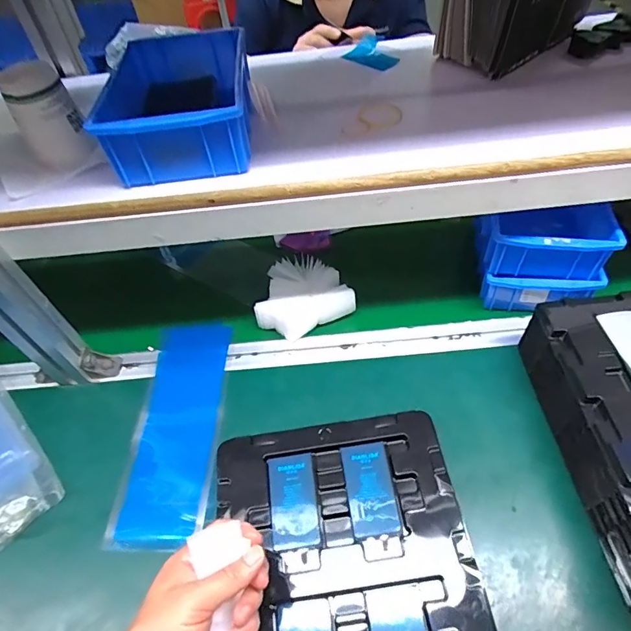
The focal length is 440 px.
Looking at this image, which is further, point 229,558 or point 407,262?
point 407,262

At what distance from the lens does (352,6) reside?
0.892 metres

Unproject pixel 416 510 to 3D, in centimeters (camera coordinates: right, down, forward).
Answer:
(9.3, 17.8, 40.5)

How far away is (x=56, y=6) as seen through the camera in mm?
553

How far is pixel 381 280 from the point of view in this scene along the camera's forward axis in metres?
0.744

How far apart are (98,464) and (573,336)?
513 millimetres

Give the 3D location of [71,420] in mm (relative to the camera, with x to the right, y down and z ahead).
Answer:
(-289, 124, 524)

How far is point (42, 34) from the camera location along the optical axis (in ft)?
1.784

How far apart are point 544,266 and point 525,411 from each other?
0.165 meters

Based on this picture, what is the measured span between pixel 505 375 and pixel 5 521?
0.534 metres

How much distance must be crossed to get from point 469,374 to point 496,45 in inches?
13.33

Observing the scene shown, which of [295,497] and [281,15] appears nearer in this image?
[295,497]

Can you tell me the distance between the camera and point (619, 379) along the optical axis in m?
0.408

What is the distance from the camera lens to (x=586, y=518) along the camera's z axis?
16.31 inches

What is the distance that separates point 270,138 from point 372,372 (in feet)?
0.911

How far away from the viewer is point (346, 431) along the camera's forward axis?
0.451 metres

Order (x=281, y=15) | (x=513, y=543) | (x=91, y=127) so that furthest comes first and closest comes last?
(x=281, y=15), (x=513, y=543), (x=91, y=127)

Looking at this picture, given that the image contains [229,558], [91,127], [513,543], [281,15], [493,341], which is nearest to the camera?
[229,558]

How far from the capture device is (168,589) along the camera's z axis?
0.296m

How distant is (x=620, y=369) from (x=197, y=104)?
0.512 meters

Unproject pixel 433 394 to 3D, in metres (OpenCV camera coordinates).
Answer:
(0.128, 0.086, 0.483)

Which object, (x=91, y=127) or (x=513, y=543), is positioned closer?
(x=91, y=127)

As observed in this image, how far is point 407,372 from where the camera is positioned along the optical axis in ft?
1.647
